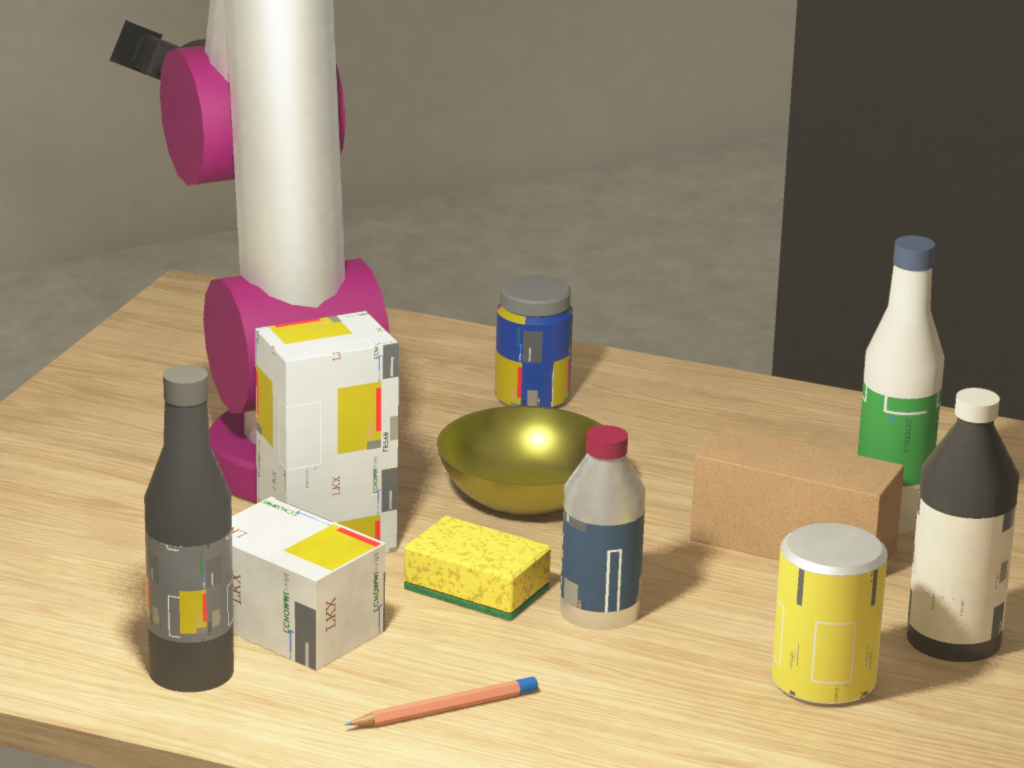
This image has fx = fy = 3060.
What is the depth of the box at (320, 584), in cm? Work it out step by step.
Physical size ≈ 10.8 cm
Opposite edges: (233, 583), (384, 585)
Size in the image = √((384 - 233)² + (585 - 583)²) = 151 px
Depth = focal length · physical size / size in the image = 3060 · 10.8 / 151 = 218.9 cm
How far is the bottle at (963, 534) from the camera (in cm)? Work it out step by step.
Physical size ≈ 20.2 cm
Opposite edges: (951, 661), (978, 388)
Size in the image = √((978 - 951)² + (661 - 388)²) = 274 px
Depth = focal length · physical size / size in the image = 3060 · 20.2 / 274 = 225.6 cm
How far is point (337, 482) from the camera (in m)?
2.289
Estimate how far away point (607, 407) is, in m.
2.579
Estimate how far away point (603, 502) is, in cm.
219.2
